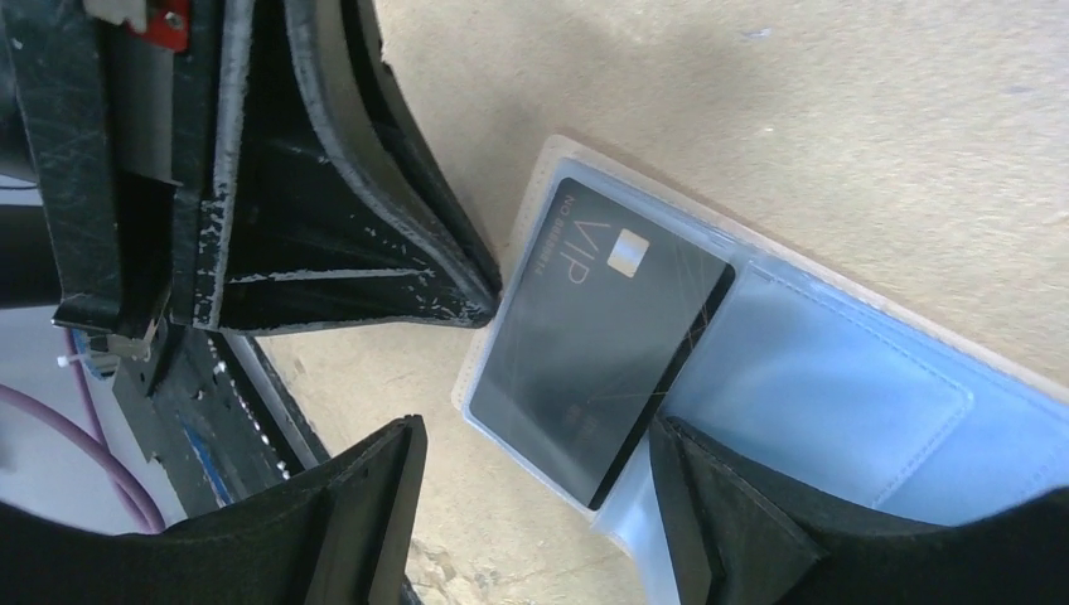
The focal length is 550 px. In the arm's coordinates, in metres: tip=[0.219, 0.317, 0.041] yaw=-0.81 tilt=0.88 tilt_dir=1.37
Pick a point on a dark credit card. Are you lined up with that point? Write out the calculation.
Dark credit card: pixel (622, 289)
Spot straight below the gripper: (589, 384)
Gap right in the image ~ 0.011 m
Gap up in the image ~ 0.031 m
Image right, in the arm's axes = (cos(yaw), sin(yaw)) = (cos(-0.81), sin(-0.81)) = (0.689, -0.724)
Image up, in the arm's axes = (-sin(yaw), cos(yaw)) = (0.724, 0.689)
Move = gap right * image right + gap up * image up = 0.011 * (0.689, -0.724) + 0.031 * (0.724, 0.689) = (0.030, 0.013) m
New position = tip + move = (0.219, 0.317) + (0.030, 0.013) = (0.249, 0.330) m
Distance to move = sqrt(0.030**2 + 0.013**2) = 0.033 m
Lined up (within 0.02 m)? 0.033 >= 0.02, so no
